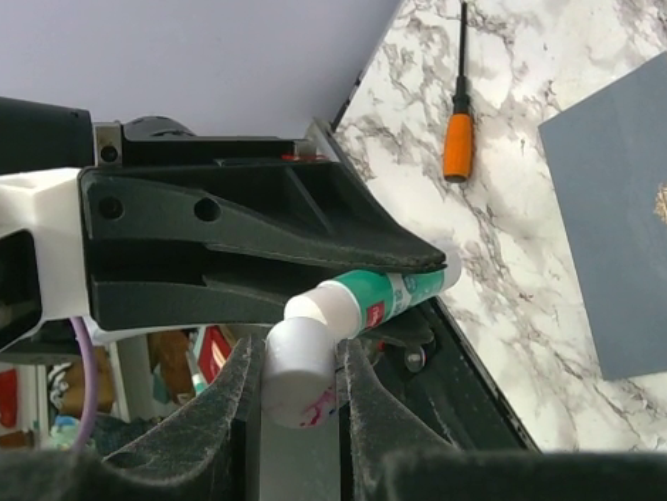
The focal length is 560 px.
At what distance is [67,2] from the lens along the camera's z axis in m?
0.573

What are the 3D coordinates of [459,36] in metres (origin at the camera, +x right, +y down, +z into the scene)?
(0.129, -0.220, 0.580)

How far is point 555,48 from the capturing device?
19.03 inches

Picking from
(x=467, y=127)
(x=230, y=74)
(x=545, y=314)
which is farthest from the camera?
(x=230, y=74)

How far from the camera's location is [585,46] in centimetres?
45.9

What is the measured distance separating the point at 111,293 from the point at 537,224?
38.4 centimetres

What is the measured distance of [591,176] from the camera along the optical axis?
0.444 m

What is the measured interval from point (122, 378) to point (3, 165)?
2.474m

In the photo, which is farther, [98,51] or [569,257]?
[98,51]

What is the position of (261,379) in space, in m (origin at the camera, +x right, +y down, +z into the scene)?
(-0.016, 0.029, 0.124)

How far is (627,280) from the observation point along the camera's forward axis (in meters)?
0.412

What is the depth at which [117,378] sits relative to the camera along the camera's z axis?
2376 millimetres

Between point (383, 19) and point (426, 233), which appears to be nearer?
point (426, 233)

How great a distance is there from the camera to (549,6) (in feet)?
1.612

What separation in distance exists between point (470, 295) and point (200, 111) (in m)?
0.413

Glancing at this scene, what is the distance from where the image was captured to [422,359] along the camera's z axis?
22.77 inches

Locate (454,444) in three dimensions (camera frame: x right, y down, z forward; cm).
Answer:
(1.7, 2.7, 7.6)

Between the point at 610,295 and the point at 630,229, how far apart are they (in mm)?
52

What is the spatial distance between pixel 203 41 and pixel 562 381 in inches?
20.79

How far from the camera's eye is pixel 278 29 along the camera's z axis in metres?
0.677

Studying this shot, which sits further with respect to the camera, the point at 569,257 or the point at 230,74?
the point at 230,74

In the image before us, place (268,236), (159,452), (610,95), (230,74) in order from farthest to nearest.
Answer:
(230,74) → (610,95) → (268,236) → (159,452)

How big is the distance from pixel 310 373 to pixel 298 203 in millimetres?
96
